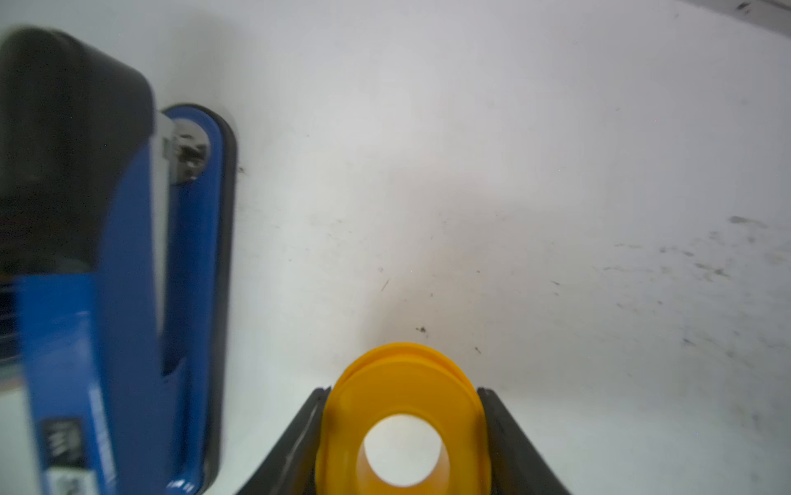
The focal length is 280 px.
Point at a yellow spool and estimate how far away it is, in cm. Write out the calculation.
Pixel: (402, 378)
Edges: (322, 419), (485, 419)
Apparent size = 485 − 322 = 163 px
True size ≈ 4.8 cm
Depth = focal length × true size ÷ apparent size = 280 × 4.8 ÷ 163 = 8.2 cm
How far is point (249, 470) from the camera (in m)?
0.12
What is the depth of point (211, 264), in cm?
11.8
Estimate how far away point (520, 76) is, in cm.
14.0
